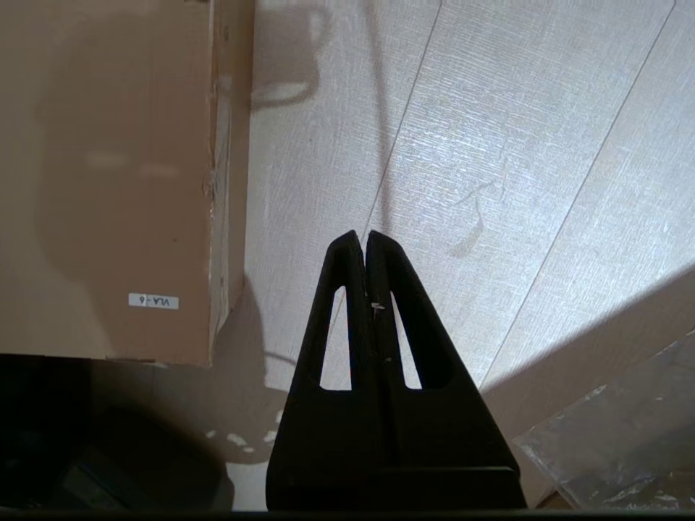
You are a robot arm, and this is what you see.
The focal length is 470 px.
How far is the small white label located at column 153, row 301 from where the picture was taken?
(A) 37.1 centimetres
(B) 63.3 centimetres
(A)
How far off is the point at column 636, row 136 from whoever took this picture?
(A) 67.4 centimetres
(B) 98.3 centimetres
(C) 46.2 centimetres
(C)
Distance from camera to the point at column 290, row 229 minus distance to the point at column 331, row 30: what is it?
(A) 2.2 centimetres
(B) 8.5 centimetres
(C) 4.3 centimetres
(B)
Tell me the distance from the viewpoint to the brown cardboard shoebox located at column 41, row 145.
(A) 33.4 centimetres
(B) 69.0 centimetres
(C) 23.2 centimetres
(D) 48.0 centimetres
(A)
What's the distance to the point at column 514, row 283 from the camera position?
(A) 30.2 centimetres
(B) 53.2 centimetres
(B)
